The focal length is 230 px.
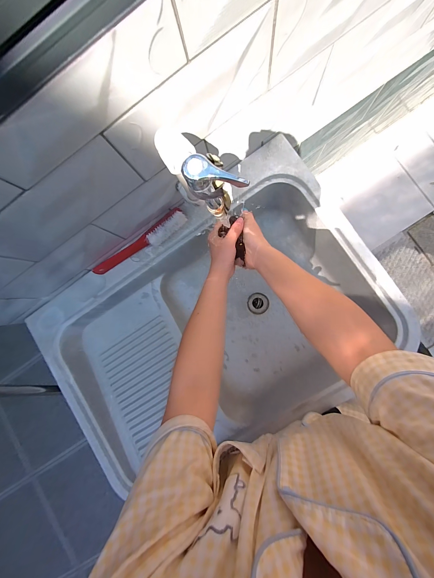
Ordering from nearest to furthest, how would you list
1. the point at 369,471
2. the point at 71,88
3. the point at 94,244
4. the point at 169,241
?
the point at 369,471, the point at 71,88, the point at 94,244, the point at 169,241

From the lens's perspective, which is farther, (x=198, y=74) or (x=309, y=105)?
(x=309, y=105)

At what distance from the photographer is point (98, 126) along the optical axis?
0.293 m

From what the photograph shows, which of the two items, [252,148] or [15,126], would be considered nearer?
[15,126]

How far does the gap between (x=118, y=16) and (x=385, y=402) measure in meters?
0.443

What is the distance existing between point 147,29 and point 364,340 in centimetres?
41.4

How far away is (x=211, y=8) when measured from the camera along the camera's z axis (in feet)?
0.813

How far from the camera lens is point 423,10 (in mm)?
461

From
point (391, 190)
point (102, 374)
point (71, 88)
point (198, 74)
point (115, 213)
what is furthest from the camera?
point (391, 190)

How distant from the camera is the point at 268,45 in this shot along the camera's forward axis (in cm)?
32.7

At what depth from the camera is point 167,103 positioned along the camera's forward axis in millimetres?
314

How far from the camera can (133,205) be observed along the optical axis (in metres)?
0.481

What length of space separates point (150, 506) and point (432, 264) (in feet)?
4.515

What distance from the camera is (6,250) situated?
1.304 feet

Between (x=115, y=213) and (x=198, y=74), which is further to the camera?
(x=115, y=213)

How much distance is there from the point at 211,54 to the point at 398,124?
3.839 ft

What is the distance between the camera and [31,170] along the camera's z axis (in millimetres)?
303

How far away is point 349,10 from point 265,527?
656mm

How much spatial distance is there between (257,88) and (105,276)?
52.5cm

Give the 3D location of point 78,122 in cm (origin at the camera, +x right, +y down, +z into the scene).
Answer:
(-16.5, -19.9, 27.9)

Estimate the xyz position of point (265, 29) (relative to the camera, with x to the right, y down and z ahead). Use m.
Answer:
(0.063, -0.337, 0.303)

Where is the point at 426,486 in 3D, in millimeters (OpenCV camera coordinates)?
(156, 147, 174)

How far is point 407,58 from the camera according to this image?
1.953 feet
